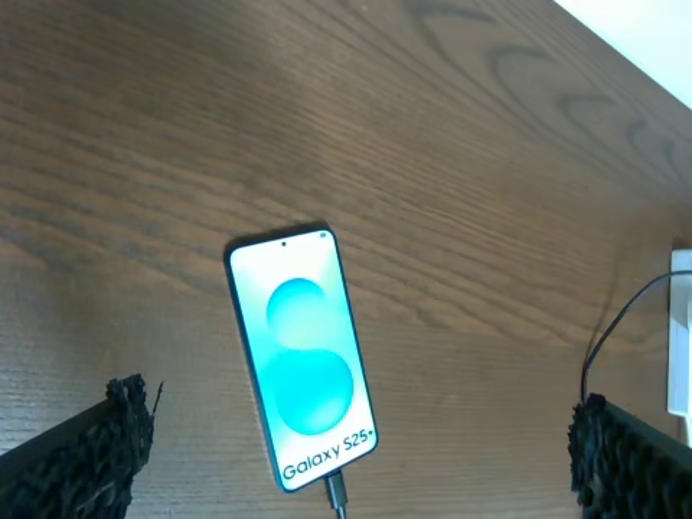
Operator: With 0.08 metres more along my pointing direction, would I still be short of the phone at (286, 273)? Write 1 for yes and 0 for no.
Robot: 1
Operator: Checking alignment with the phone: does the arm go left or right?
Robot: left
